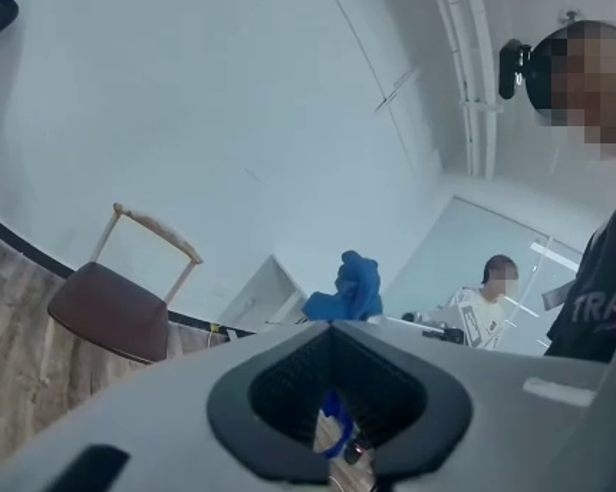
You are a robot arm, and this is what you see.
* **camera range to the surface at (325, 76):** 1.03 meters
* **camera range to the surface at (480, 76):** 1.02 meters
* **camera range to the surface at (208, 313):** 1.45 meters
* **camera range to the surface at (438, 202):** 2.09 meters
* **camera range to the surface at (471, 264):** 1.72 meters
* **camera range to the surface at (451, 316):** 0.23 meters
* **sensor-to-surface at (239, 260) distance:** 1.37 meters
